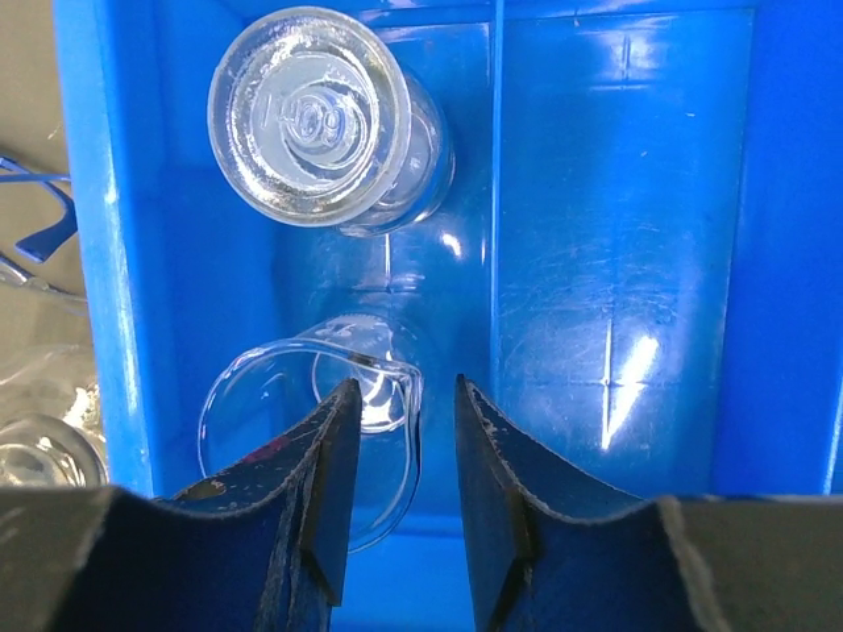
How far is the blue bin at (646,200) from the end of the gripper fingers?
It measures 10.5cm.
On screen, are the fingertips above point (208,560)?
Yes.
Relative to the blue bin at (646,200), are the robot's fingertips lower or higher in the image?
In the image, the robot's fingertips appear lower than the blue bin at (646,200).
